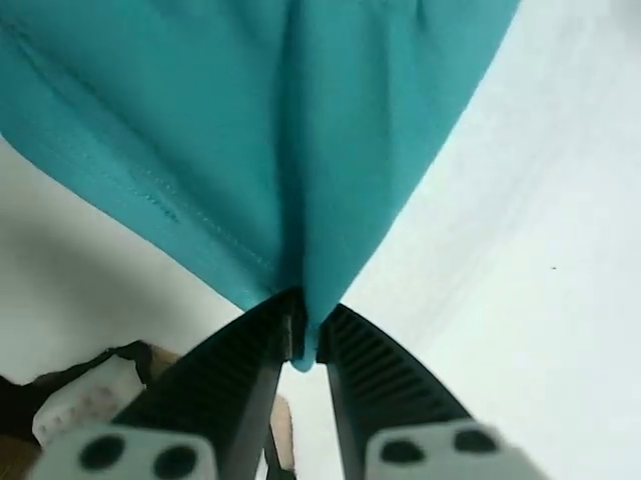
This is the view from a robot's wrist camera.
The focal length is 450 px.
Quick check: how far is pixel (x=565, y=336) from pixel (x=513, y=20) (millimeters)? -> 117
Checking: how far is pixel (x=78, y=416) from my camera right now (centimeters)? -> 19.1
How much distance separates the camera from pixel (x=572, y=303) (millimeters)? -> 170
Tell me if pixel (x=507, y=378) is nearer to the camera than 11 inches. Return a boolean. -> True
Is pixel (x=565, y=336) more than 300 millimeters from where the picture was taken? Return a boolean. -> False
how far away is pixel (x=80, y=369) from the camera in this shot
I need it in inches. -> 7.9
